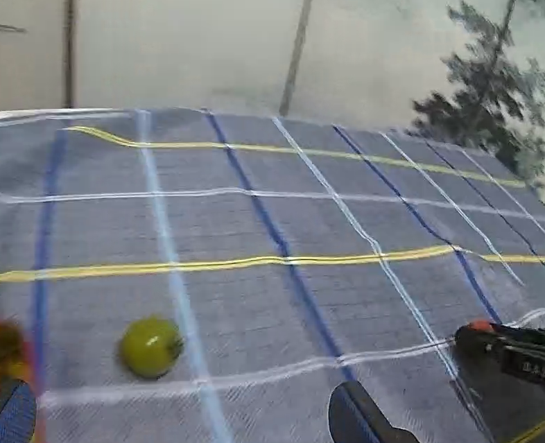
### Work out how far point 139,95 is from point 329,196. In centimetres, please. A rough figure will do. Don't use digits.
fifty-seven centimetres

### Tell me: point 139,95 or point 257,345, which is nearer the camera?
point 257,345

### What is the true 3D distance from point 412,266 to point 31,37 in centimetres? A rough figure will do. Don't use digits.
eighty-five centimetres

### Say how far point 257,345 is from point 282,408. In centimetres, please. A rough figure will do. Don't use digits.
five centimetres

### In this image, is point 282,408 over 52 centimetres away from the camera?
nope

